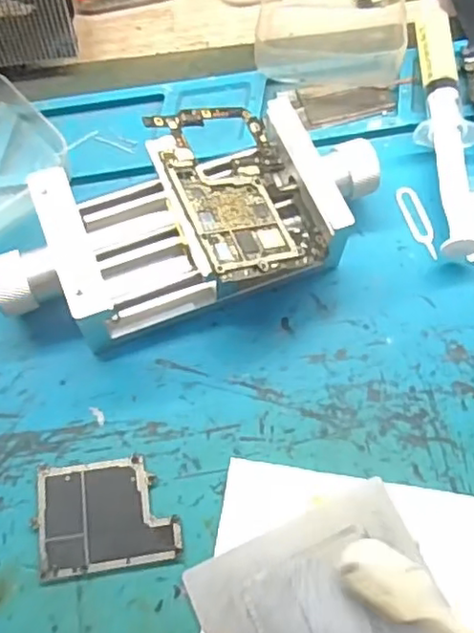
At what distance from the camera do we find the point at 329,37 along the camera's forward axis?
0.28 metres

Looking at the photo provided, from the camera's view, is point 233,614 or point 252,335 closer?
point 233,614

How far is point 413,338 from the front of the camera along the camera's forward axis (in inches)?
8.94

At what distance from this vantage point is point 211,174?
8.42 inches

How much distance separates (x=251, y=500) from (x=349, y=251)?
10.0 cm

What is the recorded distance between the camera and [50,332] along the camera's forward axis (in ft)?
0.74

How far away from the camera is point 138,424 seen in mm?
212

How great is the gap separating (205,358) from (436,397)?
81 mm

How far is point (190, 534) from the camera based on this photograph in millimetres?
199

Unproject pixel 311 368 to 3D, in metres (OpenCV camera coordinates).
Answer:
(0.026, 0.018, 0.222)

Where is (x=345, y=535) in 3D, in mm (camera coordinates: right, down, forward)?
(34, 69, 199)

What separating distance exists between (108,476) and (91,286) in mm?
61

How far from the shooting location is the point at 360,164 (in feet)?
0.75

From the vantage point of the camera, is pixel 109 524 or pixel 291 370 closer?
pixel 109 524

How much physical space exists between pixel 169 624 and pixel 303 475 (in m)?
0.06

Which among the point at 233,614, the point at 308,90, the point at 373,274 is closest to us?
the point at 233,614

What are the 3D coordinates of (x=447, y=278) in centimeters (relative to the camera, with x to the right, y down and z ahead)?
(7.9, -1.4, 23.7)

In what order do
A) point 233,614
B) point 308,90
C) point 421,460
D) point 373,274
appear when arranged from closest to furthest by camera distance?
point 233,614, point 421,460, point 373,274, point 308,90

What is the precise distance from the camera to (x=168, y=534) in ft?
0.65

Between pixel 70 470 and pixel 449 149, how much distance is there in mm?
183

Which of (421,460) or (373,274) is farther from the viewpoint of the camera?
(373,274)

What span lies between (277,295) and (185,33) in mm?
139

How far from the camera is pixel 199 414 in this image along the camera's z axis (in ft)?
0.70
